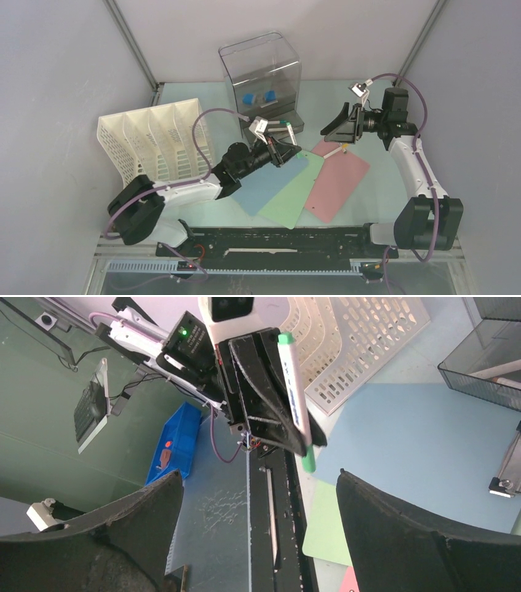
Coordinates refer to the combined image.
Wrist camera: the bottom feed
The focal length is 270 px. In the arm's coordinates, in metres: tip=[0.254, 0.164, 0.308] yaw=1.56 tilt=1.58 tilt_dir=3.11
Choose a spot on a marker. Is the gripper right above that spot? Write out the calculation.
Marker: at (295, 395)
Where the gripper would land: (432, 570)
Gap right in the picture ~ 0.015 m, ignoring height (the point only appears left of the landing spot because of the viewpoint)
Gap up in the picture ~ 0.075 m
Picture right, in the arm's axes = (cos(yaw), sin(yaw)) = (cos(1.56), sin(1.56)) = (0.011, 1.000)
Picture up, in the arm's axes = (-sin(yaw), cos(yaw)) = (-1.000, 0.011)
Move = gap right * picture right + gap up * picture up = 0.015 * (0.011, 1.000) + 0.075 * (-1.000, 0.011) = (-0.075, 0.016) m
Target = tip + move = (0.254, 0.164) + (-0.075, 0.016) = (0.179, 0.180) m
Distance to move = sqrt((-0.075)**2 + 0.016**2) = 0.077 m
Lined up (within 0.02 m)? 0.077 >= 0.02, so no
